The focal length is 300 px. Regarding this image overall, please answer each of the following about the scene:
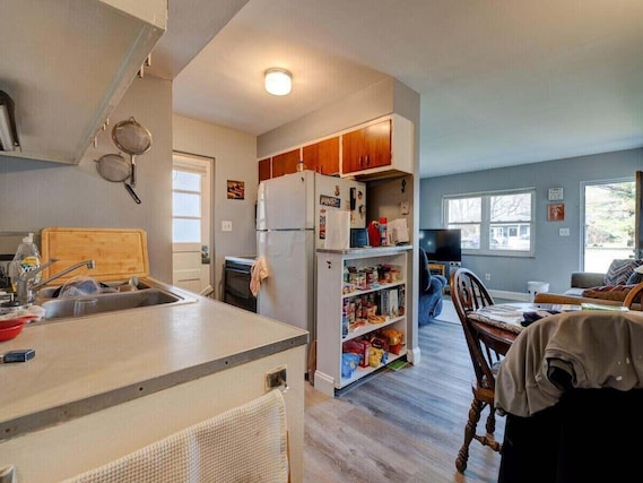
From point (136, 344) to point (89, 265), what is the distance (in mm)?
821

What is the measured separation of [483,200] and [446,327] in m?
3.38

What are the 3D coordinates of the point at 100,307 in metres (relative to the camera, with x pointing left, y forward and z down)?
(1.01, 1.42, 0.30)

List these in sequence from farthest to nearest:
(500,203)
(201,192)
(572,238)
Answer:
(500,203) > (572,238) > (201,192)

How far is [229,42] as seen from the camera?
7.19ft

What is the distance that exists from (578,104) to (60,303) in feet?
14.6

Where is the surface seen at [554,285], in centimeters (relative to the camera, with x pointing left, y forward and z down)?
(-404, 507, 76)

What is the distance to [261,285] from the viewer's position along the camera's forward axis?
2.88m

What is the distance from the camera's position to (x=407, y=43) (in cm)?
214

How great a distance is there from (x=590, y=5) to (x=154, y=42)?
2406 millimetres

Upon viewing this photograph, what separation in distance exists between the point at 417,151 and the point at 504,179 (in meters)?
3.93

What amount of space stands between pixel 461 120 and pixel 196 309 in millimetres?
3668

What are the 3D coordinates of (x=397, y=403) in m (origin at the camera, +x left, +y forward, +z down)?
(-0.55, 2.16, 1.17)

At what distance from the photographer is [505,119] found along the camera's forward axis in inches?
137

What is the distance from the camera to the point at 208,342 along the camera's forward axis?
2.65 ft

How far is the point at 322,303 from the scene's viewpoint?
2363 millimetres

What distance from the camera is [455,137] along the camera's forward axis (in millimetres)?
4154

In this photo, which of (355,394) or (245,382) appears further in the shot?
(355,394)

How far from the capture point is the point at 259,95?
2995 mm

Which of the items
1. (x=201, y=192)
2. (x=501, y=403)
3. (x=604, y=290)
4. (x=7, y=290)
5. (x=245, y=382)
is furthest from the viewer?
(x=201, y=192)

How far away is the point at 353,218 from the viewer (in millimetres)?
2914

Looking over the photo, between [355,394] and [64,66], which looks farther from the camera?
[355,394]

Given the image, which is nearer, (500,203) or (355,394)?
(355,394)
